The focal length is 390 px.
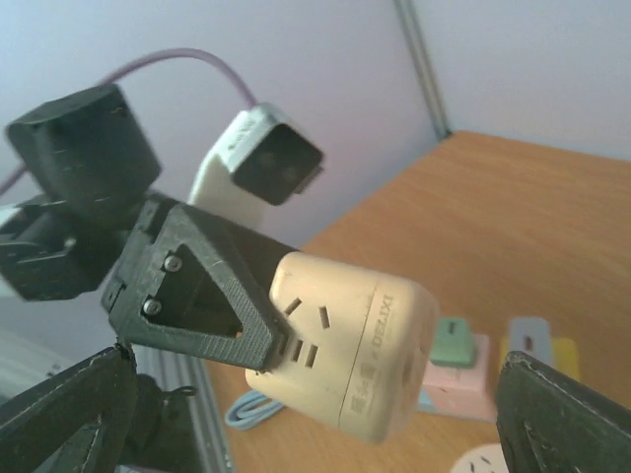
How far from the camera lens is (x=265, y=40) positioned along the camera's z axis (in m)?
0.67

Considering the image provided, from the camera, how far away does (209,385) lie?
60.9 centimetres

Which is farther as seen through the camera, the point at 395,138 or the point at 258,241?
the point at 395,138

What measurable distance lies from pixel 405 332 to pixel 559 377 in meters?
0.06

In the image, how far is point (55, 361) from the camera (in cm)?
44.1

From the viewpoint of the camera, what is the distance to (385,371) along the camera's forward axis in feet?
0.42

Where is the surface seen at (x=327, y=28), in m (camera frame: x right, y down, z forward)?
(0.028, -0.380, 0.711)

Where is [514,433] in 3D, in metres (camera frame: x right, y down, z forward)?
(0.045, 0.045, 0.086)

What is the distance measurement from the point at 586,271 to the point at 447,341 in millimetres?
256

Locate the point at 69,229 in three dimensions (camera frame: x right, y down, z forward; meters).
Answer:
(-0.168, -0.003, 0.266)

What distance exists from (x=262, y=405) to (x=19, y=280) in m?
0.35

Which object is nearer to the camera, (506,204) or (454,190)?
(506,204)

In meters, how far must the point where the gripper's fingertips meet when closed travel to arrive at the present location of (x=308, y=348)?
0.05

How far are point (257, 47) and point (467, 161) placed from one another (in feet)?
1.46

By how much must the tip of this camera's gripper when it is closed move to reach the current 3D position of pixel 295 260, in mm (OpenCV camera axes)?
(-8, -23, 59)

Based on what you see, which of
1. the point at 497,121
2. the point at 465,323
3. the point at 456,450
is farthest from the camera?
the point at 497,121

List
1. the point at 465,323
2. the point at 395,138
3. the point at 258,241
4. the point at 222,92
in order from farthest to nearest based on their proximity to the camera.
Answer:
the point at 395,138
the point at 222,92
the point at 465,323
the point at 258,241

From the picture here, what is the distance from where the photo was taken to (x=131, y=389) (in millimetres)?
93

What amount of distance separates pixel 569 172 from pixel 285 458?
0.59m

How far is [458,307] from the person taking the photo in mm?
513

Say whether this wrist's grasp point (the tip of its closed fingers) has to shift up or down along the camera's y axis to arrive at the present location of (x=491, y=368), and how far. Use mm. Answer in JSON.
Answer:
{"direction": "down", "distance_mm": 89}

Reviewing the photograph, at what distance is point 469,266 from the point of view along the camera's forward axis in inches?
21.90

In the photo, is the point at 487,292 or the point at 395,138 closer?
the point at 487,292

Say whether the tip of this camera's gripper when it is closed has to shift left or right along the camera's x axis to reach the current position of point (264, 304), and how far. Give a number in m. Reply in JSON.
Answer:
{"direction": "left", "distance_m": 0.019}

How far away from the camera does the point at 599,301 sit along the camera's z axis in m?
0.43

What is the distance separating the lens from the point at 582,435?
2.54 inches

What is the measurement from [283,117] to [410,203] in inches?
22.65
